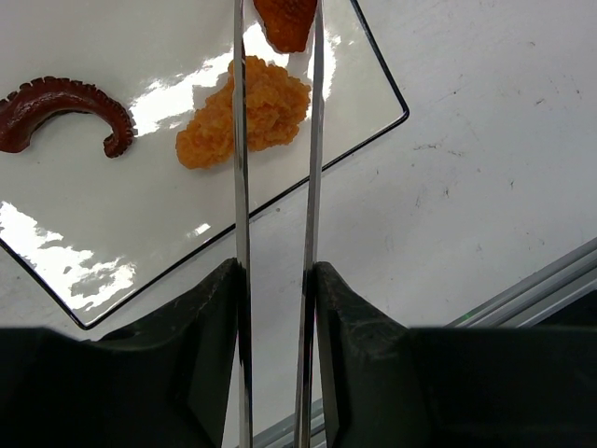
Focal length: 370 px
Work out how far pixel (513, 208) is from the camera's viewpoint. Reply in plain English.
I'd say 26.4 cm.

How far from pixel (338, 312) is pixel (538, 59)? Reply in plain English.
It's about 23.6 cm.

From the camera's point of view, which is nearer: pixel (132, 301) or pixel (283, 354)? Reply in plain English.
The closer one is pixel (132, 301).

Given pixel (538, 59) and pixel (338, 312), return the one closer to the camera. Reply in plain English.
The nearer one is pixel (338, 312).

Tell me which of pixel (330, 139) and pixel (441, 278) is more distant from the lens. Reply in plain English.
My answer is pixel (441, 278).

